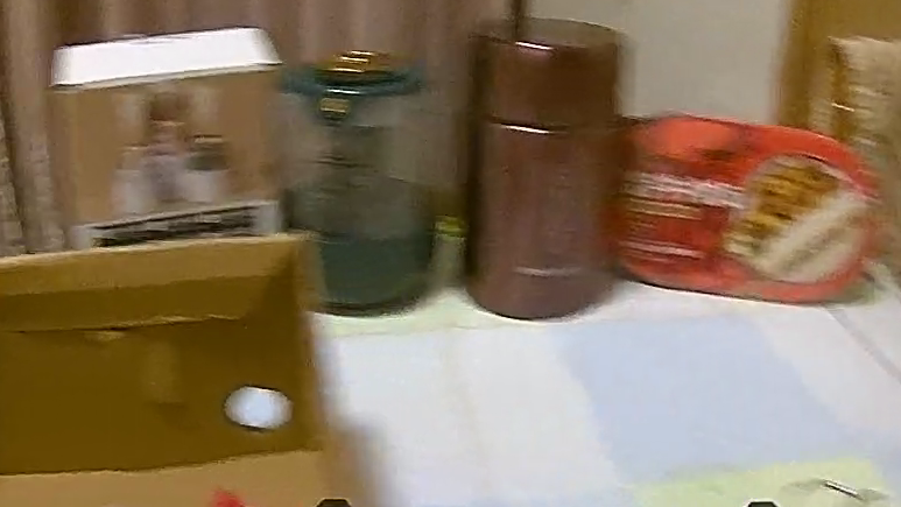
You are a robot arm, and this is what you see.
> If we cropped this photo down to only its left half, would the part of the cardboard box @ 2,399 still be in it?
yes
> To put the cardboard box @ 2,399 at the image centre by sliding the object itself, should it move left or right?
right
